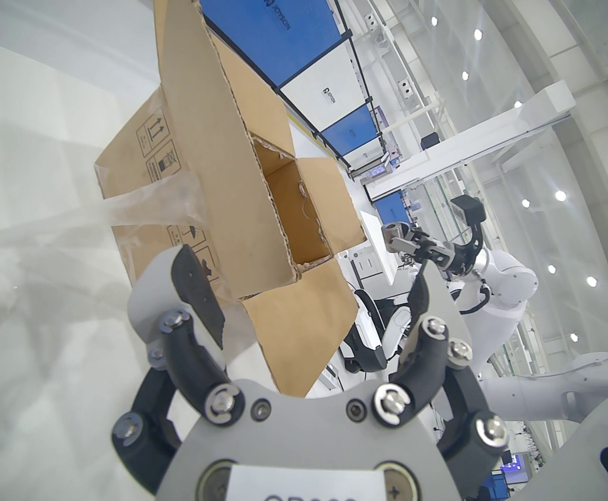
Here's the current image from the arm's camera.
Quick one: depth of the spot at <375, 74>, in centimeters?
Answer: 539.4cm
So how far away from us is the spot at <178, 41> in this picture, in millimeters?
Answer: 150mm
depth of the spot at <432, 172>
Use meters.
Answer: 5.413m
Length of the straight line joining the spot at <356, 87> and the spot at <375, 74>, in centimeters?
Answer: 304.7cm
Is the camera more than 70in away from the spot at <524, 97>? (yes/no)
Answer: yes
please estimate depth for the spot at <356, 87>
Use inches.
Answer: 127.1in
